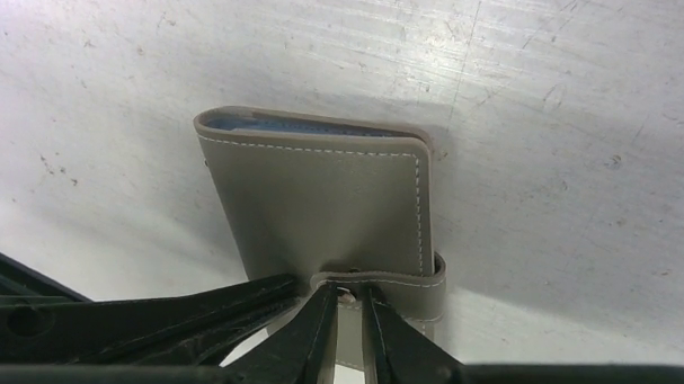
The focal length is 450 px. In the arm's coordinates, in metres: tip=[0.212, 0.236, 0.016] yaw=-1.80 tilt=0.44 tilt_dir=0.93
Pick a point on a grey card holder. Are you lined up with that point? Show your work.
Grey card holder: at (327, 196)
Where the gripper would land: (352, 288)
Offset right in the picture ≈ -0.006 m
Offset up in the picture ≈ 0.036 m
Picture right, in the arm's axes = (cos(yaw), sin(yaw)) = (cos(-1.80), sin(-1.80)) = (-0.227, -0.974)
Picture up, in the arm's axes = (-sin(yaw), cos(yaw)) = (0.974, -0.227)
Move = offset right · picture right + offset up · picture up = -0.006 · (-0.227, -0.974) + 0.036 · (0.974, -0.227) = (0.036, -0.002) m
Target = tip + move = (0.212, 0.236) + (0.036, -0.002) = (0.248, 0.234) m
Length of the move = √(0.036² + (-0.002)²) = 0.036 m
Lined up (within 0.02 m)? 0.036 ≥ 0.02, so no
